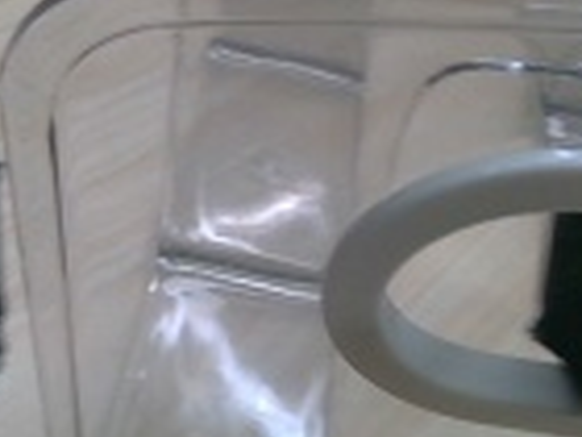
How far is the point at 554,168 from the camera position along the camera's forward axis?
3.32 inches

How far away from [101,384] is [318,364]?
0.164 ft

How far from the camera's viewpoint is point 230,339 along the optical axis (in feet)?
0.71

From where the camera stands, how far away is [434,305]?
0.23 m

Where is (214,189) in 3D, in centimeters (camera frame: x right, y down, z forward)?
(-2.1, -0.8, 24.2)

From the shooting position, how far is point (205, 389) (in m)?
0.21

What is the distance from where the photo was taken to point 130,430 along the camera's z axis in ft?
0.65

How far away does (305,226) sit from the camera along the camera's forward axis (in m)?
0.24

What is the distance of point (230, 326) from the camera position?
0.22 metres

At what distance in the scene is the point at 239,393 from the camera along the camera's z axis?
20.8 cm

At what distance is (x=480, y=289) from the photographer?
237mm

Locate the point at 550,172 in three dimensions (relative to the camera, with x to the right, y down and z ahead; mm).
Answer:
(23, -4, 85)

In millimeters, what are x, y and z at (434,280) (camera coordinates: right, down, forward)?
(36, 15, 236)
